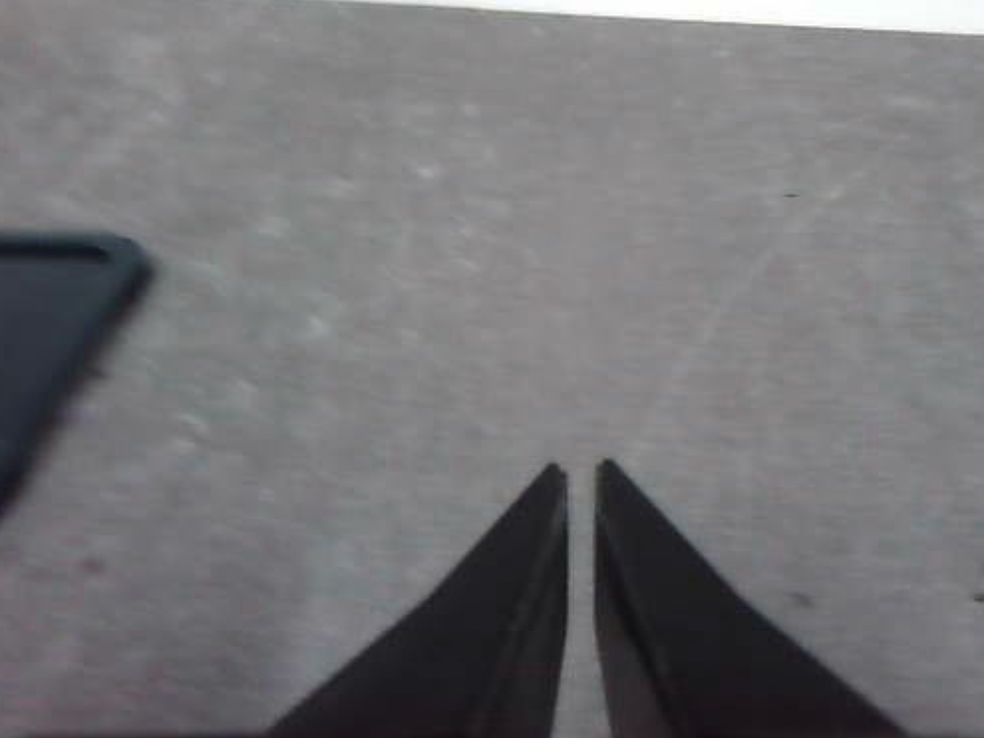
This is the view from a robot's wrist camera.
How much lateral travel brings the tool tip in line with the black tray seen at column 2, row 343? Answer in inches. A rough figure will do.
Best guess: 8 inches to the left.
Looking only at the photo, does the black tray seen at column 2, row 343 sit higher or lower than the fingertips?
The black tray seen at column 2, row 343 is higher in the photo.
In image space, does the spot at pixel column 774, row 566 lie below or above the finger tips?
In the photo, the spot at pixel column 774, row 566 is below the finger tips.
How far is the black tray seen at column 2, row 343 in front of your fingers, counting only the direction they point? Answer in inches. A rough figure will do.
The black tray seen at column 2, row 343: 7 inches.
